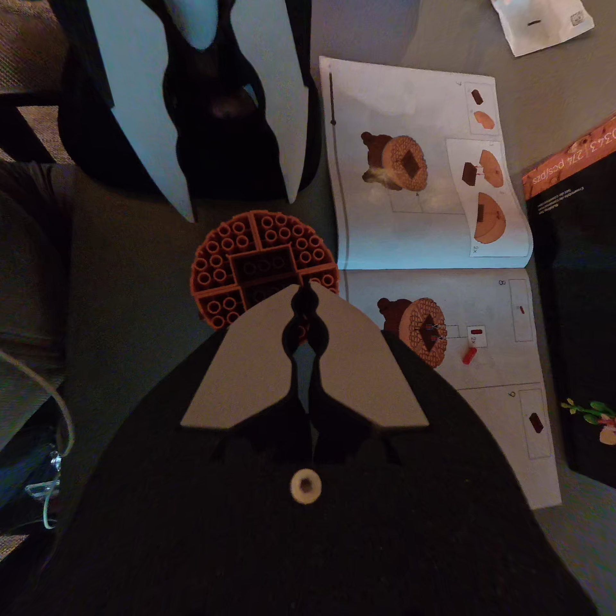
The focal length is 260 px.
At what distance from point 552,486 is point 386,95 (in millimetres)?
365

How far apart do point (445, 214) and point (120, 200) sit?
0.840 ft

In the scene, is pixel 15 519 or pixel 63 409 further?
pixel 15 519

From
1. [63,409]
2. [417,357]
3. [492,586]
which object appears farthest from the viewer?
[63,409]

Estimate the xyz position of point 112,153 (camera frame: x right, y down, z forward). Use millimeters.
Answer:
(-137, -108, 181)

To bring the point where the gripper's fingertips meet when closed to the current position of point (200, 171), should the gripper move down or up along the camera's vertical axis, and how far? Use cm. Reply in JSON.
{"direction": "up", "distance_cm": 9.0}

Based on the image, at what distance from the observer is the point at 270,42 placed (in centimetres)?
11.7

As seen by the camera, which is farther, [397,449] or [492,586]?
[397,449]

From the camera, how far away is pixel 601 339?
0.191 meters

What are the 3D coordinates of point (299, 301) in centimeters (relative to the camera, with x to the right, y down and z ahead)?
(-0.4, -0.3, 11.9)

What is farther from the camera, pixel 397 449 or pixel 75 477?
pixel 75 477

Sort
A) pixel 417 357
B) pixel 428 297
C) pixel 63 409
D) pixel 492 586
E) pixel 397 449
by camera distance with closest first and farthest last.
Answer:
pixel 492 586, pixel 397 449, pixel 417 357, pixel 63 409, pixel 428 297

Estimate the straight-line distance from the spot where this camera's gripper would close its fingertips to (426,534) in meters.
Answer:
0.113

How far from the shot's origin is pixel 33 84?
25.2 cm

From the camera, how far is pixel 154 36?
4.21 inches

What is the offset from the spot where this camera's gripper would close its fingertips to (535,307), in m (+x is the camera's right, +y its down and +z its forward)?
(0.206, 0.010, 0.089)

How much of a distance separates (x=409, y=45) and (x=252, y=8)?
0.221m

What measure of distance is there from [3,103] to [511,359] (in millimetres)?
543

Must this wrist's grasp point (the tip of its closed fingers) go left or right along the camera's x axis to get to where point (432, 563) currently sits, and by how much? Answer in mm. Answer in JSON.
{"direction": "right", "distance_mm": 21}

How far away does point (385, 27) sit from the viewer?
246 mm

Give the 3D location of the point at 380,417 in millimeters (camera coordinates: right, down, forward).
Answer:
(18, 28, 66)

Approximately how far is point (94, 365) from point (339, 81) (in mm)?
301

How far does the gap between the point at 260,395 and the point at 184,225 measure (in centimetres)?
17.0

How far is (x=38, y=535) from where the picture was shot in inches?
12.52

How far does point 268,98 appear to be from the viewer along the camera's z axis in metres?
0.126

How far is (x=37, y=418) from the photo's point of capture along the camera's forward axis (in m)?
0.205

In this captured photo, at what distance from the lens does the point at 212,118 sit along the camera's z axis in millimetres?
192
